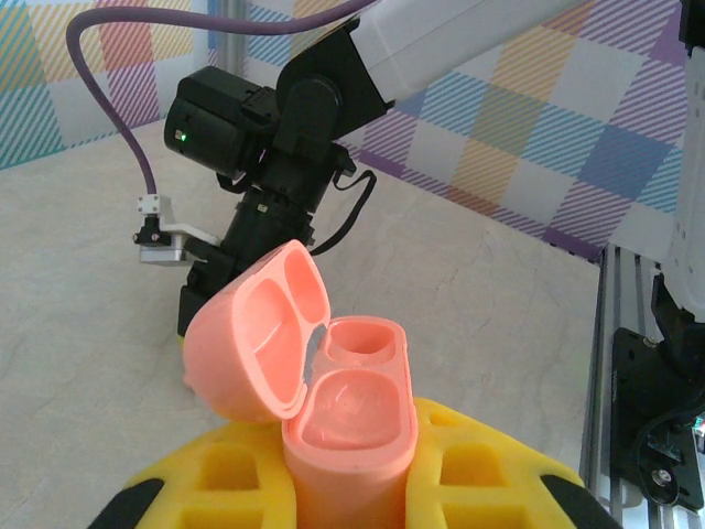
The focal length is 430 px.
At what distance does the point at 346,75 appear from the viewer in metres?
0.264

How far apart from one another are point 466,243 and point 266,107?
1.224 feet

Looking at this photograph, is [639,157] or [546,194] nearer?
[639,157]

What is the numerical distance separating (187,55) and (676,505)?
0.874 metres

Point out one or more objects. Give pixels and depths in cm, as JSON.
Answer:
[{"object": "salmon-pink charging case", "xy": [353, 413], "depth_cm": 7.2}]

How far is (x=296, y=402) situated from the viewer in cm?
6.7

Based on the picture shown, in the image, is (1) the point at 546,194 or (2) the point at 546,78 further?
(1) the point at 546,194

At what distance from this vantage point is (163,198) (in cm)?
34.0

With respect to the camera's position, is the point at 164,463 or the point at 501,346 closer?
the point at 164,463

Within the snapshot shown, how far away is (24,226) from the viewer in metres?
0.459

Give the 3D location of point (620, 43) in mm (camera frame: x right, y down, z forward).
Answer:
(353, -286, 550)

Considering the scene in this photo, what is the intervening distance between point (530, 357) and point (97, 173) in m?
0.570

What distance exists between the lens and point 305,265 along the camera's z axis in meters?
0.106

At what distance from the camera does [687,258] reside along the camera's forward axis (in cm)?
31.6

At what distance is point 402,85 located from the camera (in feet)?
0.866

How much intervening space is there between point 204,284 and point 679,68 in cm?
62.2

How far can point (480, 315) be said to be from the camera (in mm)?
488

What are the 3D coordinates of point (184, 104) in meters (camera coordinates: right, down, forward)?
(-0.115, -0.115, 0.307)
